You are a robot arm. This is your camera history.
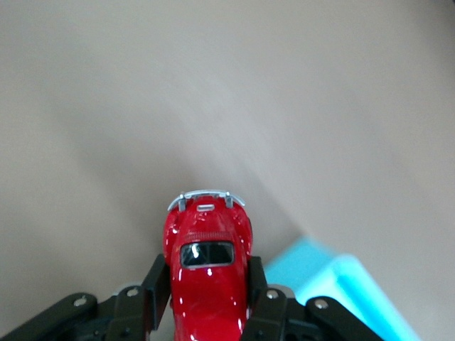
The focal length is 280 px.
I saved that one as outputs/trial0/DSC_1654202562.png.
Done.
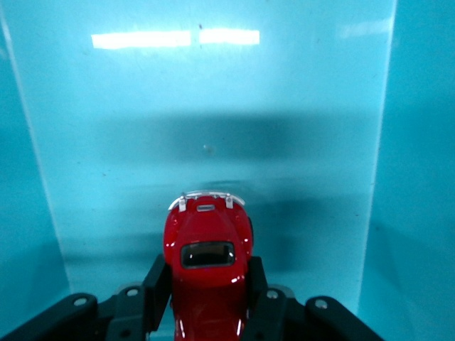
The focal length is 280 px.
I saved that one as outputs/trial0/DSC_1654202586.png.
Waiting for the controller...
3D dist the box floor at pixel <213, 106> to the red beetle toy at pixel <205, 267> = 98 mm
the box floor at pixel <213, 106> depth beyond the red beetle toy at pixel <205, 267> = 51 mm
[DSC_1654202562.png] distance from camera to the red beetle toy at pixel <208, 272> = 127 mm
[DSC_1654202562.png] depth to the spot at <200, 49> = 304 mm
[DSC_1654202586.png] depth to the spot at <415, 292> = 154 mm
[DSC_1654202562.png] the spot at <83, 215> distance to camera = 306 mm
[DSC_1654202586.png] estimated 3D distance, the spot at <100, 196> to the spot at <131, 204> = 21 mm
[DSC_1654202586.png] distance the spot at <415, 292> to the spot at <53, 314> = 179 mm
